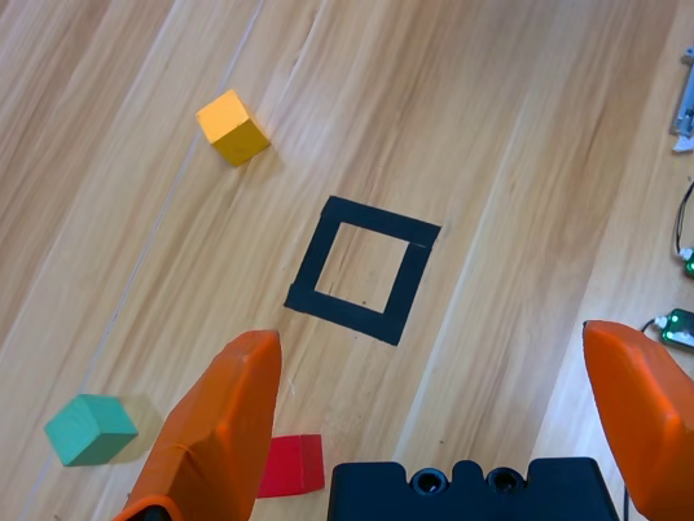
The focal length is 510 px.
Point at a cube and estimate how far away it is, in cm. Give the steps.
Location: (93, 427)
Edges: (69, 401), (108, 459)
Size in pixels = sqrt((108 - 69)^2 + (459 - 401)^2) = 70 px
Actual size ≈ 5.8 cm
Distance = focal length * actual size / size in pixels = 510 * 5.8 / 70 = 42.3 cm
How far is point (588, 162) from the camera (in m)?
0.392
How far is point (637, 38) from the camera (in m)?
0.407
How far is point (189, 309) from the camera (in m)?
0.440
